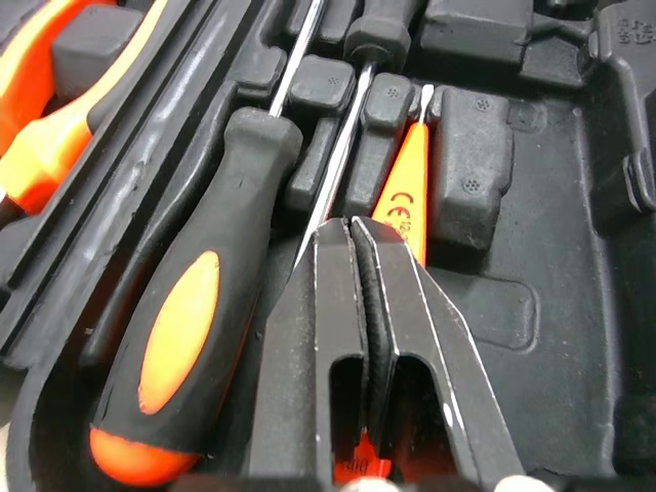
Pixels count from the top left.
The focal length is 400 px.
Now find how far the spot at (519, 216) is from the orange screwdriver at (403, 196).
The distance is about 4.0 cm.

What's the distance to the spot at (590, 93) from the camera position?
Around 13.1 cm.

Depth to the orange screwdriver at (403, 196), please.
The depth is 10.7 cm.

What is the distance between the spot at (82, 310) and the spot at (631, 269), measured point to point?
13.2 cm

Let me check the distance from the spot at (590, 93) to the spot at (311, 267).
Estimated: 11.7 cm.

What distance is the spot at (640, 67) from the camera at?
That's 11.8 cm.

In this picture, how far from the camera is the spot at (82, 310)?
I'd say 8.6 cm.

